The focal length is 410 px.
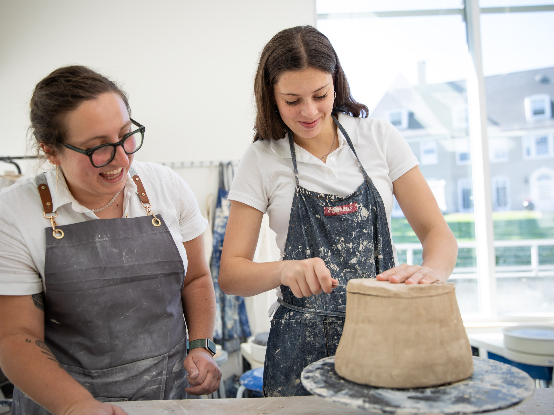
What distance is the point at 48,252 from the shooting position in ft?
3.29

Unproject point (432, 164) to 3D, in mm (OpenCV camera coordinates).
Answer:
(1313, -365, 3464)

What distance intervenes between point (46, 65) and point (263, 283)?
10.1ft

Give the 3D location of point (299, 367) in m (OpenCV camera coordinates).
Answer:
(0.06, 0.42, 1.06)

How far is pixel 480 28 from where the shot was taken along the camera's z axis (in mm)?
3387

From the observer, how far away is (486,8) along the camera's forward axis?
11.2ft

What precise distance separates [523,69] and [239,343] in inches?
125

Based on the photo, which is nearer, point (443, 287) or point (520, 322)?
point (443, 287)

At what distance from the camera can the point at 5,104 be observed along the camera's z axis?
310cm

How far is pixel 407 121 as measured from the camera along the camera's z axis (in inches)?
138

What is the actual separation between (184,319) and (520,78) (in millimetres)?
3432

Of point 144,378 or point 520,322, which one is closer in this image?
point 144,378

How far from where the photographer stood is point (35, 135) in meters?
1.05

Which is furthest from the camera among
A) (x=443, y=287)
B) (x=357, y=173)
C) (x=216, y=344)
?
(x=216, y=344)

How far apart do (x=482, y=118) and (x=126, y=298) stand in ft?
10.6

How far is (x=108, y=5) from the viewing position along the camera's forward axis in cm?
316

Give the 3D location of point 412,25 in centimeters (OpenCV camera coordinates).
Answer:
(114, -155, 346)

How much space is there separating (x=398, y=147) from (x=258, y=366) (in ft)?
5.91

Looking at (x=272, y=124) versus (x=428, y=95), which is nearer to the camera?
(x=272, y=124)

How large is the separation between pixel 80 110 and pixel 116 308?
51 centimetres

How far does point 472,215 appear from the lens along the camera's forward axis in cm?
343

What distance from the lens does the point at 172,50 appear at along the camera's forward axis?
3171 millimetres

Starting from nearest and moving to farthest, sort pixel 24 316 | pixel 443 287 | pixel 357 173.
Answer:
pixel 443 287, pixel 24 316, pixel 357 173
